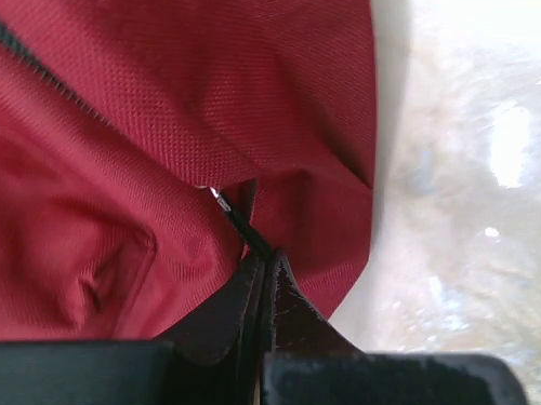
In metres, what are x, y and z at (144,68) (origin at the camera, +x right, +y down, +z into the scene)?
(-0.035, -0.037, 0.117)

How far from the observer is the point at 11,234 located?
172mm

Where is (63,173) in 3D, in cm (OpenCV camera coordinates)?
(-8.1, -1.2, 16.9)

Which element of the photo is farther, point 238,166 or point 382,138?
point 382,138

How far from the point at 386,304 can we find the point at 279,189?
0.257 ft

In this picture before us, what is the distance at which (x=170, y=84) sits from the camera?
0.121 metres

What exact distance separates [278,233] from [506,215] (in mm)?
89

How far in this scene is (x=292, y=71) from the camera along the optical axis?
0.146 m

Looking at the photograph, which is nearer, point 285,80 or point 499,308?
point 285,80

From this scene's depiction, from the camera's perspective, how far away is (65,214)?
17.3cm

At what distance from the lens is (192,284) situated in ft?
0.523

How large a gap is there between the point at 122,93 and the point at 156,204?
0.044 meters

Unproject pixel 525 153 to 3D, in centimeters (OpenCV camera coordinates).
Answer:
(9.4, -1.8, 14.9)

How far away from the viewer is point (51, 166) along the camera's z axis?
0.168m

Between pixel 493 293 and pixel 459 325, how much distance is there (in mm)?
22

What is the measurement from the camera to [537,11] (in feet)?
0.432

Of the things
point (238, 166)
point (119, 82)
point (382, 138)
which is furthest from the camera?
point (382, 138)

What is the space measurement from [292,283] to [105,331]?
11.2 centimetres

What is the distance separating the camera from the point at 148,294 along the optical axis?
0.177 meters

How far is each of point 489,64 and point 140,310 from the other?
166 millimetres

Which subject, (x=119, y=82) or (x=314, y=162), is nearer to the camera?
(x=119, y=82)

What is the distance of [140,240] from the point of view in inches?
6.95

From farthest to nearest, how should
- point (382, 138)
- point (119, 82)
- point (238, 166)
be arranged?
1. point (382, 138)
2. point (238, 166)
3. point (119, 82)
